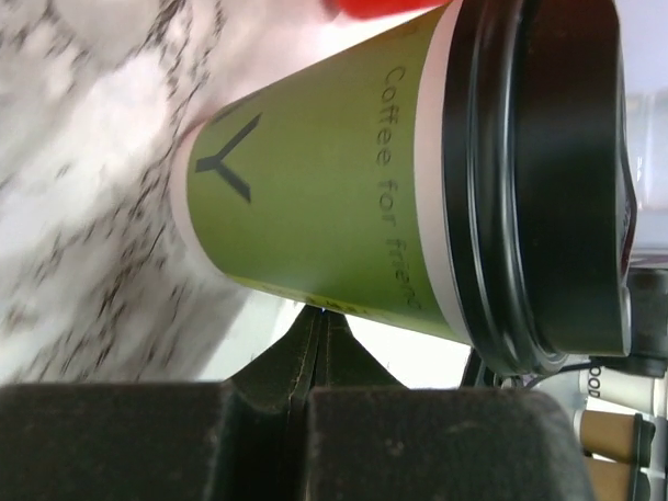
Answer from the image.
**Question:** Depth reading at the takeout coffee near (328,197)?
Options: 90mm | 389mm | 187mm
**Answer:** 90mm

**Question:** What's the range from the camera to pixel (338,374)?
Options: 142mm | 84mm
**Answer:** 84mm

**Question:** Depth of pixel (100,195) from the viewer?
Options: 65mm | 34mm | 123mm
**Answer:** 123mm

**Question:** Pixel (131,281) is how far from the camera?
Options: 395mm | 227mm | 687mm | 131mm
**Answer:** 131mm

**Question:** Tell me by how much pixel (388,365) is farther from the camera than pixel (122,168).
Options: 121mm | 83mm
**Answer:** 121mm

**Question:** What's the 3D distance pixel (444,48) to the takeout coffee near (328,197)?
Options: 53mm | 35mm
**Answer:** 35mm

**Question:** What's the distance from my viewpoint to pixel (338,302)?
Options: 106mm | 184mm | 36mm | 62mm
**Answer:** 106mm

